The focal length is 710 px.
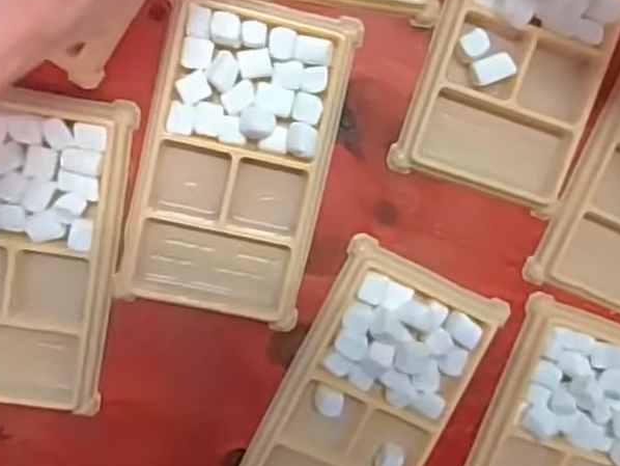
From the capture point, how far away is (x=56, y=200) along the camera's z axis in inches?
11.91

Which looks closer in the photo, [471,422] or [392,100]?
[392,100]

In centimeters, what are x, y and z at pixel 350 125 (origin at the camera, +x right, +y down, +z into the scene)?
(1.8, -4.8, 31.1)

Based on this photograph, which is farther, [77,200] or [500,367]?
[500,367]

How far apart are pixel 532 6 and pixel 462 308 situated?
0.135 meters

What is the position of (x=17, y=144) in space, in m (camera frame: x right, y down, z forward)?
(-0.119, -0.036, 0.298)

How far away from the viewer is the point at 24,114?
29.3cm

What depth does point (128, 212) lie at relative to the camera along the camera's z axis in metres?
0.314

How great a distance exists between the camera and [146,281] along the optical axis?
32.0 centimetres

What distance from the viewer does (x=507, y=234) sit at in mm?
329

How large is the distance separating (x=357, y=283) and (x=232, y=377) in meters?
0.074

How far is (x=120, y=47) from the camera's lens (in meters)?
0.301

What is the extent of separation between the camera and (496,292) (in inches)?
12.99

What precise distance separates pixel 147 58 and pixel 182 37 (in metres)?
0.023

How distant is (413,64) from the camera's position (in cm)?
30.5

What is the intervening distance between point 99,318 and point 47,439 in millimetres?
63

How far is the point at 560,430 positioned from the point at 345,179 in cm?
15.5

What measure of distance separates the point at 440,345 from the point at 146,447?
144 mm

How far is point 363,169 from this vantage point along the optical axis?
1.030 ft

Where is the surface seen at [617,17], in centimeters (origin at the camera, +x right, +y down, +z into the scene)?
(13.2, -9.2, 29.3)
